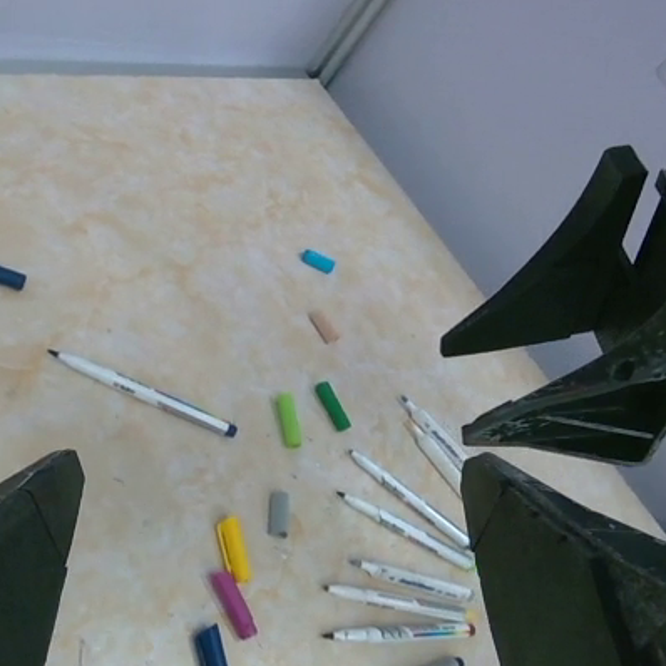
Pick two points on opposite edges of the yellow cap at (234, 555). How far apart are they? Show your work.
Real span ~ 3.9 cm
Endpoints: (226, 520), (241, 581)
Span in pixels = sqrt((241 - 226)**2 + (581 - 520)**2) = 63 px
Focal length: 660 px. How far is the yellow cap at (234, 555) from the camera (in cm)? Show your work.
Depth = focal length * real span / span in pixels = 660 * 3.9 / 63 = 40.9 cm
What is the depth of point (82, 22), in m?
0.568
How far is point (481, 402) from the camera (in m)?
0.645
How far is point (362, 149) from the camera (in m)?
0.784
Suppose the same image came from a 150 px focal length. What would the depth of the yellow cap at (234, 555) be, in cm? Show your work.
Depth = focal length * real span / span in pixels = 150 * 3.9 / 63 = 9.3 cm
